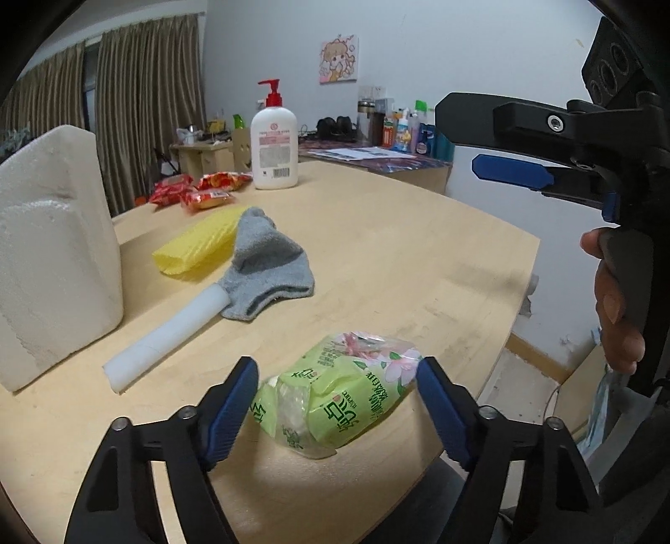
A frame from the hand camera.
<question>Please tell me whether pixel (x=347, y=87) or the green tissue pack at (x=339, y=397) is farther from the camera.</question>
<answer>pixel (x=347, y=87)</answer>
<question>Estimate the distance between the camera and pixel (x=545, y=271). Answer in cm.</question>
<answer>around 81.4 cm</answer>
<question>How far is pixel (x=130, y=204) located from pixel (x=119, y=234)? Answer in cm.</question>
<answer>around 331.0 cm</answer>
<question>Distance of pixel (x=464, y=91) from camera < 42 cm? (Y/N)</question>
<answer>N</answer>
<question>So is pixel (x=119, y=234) further from the camera than 20 cm, would you say? (Y/N)</question>
<answer>Y</answer>
